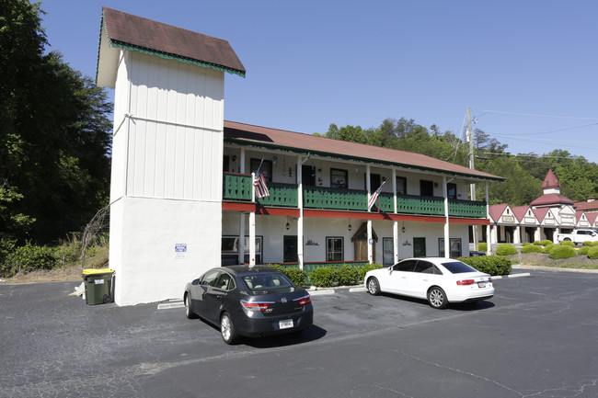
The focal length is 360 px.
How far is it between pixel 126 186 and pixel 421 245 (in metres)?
17.6

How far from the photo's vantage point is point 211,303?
851cm

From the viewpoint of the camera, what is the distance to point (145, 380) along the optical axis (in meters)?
5.75

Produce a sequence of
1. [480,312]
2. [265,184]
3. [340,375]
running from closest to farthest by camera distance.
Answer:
[340,375] → [480,312] → [265,184]

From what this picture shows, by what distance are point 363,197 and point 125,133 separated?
11232mm

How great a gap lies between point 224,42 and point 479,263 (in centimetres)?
1695

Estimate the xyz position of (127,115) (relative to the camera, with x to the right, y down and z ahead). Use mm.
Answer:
(-5821, -2840, 12273)

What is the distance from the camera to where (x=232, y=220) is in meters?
16.2

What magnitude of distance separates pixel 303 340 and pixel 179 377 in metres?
2.98

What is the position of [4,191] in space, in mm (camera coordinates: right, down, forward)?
(-16707, -417, 20500)

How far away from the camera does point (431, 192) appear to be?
23.5 metres

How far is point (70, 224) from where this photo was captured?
2814 centimetres

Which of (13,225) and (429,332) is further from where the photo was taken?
(13,225)

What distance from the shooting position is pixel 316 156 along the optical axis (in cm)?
1684

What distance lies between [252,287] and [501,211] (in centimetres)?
5046

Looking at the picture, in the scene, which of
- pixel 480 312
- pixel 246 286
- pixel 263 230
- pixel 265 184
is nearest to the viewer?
pixel 246 286

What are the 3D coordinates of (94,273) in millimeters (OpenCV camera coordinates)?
(-6705, 2441, 11852)

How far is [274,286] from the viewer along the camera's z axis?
26.2ft

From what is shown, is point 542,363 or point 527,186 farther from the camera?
point 527,186

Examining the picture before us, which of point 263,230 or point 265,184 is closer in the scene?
point 265,184

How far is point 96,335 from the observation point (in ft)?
27.6

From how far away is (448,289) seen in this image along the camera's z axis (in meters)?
11.3

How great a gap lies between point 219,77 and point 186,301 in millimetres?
8774
